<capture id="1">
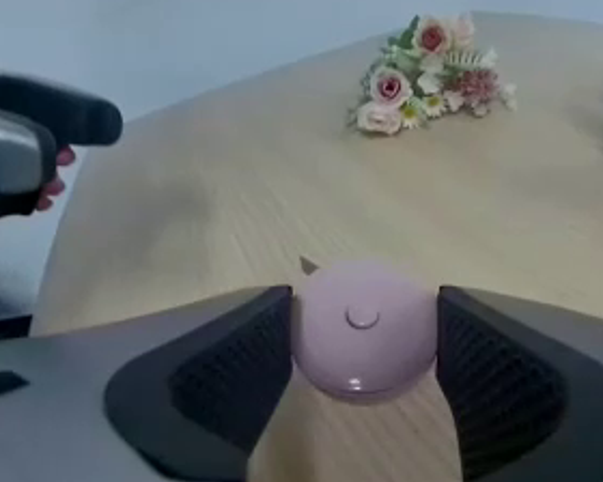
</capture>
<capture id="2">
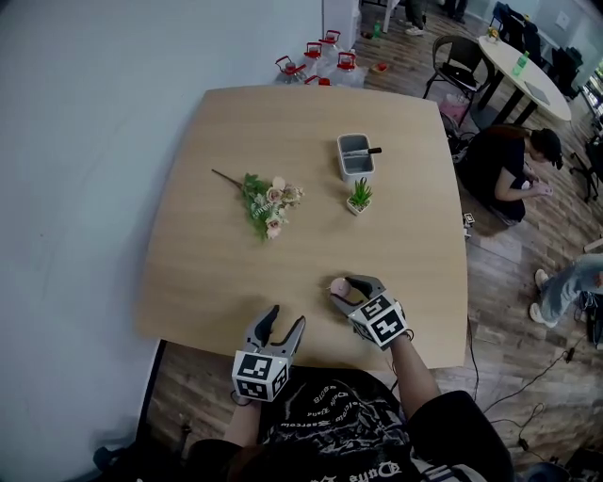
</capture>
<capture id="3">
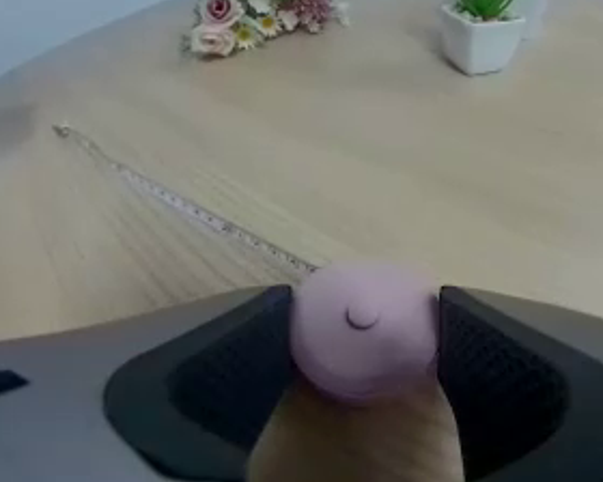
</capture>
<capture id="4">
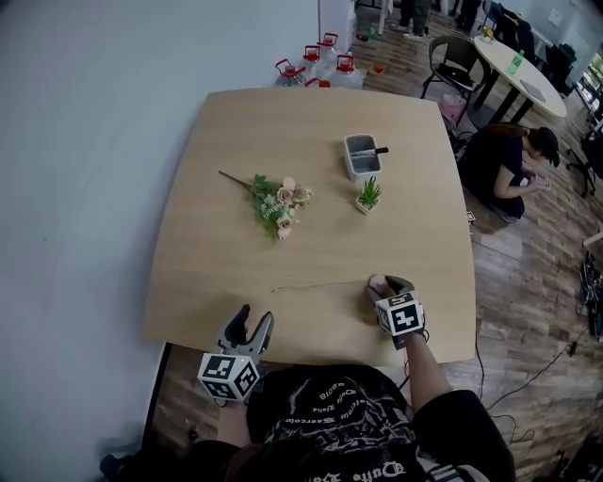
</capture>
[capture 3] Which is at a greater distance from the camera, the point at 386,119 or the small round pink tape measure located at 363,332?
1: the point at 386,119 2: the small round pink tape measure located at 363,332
1
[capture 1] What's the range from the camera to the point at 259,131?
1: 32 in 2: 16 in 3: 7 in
2
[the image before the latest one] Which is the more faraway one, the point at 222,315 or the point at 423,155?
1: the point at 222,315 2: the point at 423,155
2
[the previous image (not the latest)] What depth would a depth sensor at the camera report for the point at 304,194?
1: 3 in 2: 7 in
2
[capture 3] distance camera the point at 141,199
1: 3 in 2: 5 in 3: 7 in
3
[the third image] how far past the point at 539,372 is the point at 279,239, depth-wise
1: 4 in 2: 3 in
1
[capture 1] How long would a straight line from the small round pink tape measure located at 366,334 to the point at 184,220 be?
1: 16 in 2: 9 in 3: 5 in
2
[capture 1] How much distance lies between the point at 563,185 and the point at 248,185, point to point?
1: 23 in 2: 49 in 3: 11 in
3
